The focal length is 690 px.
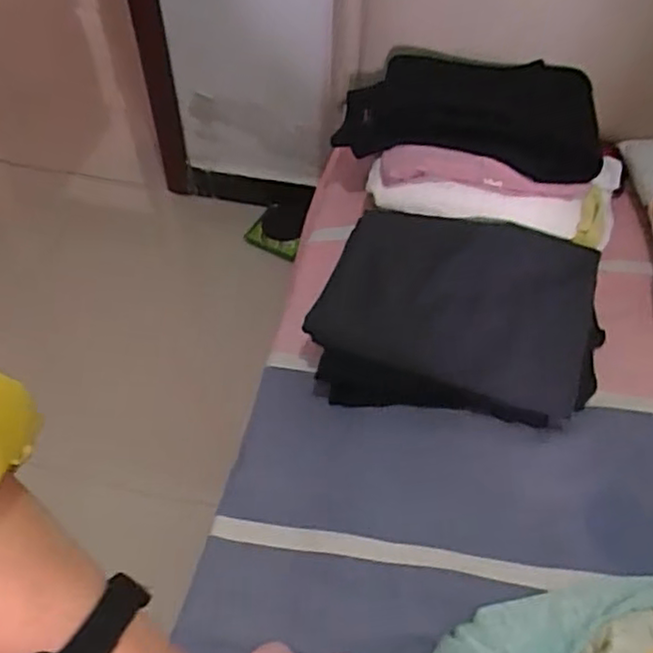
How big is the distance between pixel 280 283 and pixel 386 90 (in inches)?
28.34

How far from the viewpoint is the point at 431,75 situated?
1072 millimetres

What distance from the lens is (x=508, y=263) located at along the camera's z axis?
0.934m

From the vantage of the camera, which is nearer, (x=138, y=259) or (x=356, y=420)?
(x=356, y=420)

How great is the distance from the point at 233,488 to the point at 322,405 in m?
0.165

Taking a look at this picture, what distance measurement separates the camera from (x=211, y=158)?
191.0 centimetres

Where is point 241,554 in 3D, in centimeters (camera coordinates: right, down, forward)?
(-10.1, 27.2, 82.5)

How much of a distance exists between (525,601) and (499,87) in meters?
0.687

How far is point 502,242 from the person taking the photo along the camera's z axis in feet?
3.129

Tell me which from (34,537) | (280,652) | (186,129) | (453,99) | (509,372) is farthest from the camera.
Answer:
(186,129)

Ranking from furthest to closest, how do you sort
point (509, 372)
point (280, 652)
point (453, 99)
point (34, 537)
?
point (453, 99)
point (509, 372)
point (280, 652)
point (34, 537)

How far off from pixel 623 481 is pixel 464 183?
0.442 m

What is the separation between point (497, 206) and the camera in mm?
965

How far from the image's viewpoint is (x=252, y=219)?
5.931ft

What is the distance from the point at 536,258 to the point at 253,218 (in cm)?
100.7

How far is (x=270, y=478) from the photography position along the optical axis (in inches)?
37.27

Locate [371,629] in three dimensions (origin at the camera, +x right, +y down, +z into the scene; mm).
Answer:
(49, 336, 770)

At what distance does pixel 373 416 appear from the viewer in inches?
36.64

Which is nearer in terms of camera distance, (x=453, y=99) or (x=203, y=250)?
(x=453, y=99)

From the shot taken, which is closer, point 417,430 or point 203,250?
point 417,430

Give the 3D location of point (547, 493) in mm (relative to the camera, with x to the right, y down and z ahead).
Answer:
(277, 210, 871)

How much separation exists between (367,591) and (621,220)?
2.415 ft

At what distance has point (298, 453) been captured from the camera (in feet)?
3.121
